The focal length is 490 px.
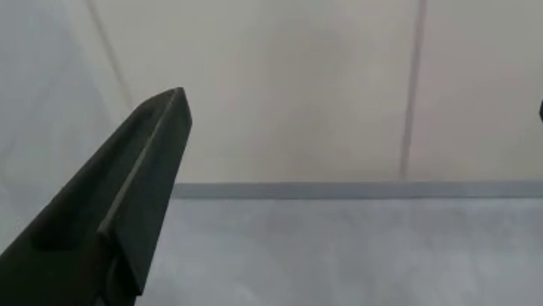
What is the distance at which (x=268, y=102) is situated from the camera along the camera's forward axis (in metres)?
0.674

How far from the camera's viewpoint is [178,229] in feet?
2.893

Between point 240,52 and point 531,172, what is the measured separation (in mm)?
499

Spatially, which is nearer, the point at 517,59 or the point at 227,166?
the point at 517,59

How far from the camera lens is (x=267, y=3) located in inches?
22.27

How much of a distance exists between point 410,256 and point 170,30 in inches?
20.47

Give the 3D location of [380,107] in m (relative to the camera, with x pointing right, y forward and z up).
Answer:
(0.153, 0.665, 0.065)

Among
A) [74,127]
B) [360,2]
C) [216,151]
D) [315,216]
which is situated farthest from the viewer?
[315,216]

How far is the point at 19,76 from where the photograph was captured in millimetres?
533

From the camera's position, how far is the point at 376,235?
2.734ft

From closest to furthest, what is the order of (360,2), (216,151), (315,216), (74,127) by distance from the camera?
1. (360,2)
2. (74,127)
3. (216,151)
4. (315,216)

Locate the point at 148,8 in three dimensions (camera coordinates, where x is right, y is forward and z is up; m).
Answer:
(-0.145, 0.589, 0.174)

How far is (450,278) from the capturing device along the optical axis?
2.531ft

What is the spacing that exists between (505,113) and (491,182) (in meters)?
0.167

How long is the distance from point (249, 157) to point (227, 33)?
0.713 ft

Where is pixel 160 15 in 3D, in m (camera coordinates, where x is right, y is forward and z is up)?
(-0.132, 0.594, 0.166)

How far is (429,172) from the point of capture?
2.472 ft

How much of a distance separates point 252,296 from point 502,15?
1.820 feet

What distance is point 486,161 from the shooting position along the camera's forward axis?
729mm

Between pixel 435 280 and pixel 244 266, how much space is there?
31.3 centimetres

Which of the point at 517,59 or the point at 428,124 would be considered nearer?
the point at 517,59

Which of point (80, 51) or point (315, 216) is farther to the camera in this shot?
point (315, 216)

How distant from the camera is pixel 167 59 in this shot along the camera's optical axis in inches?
25.22
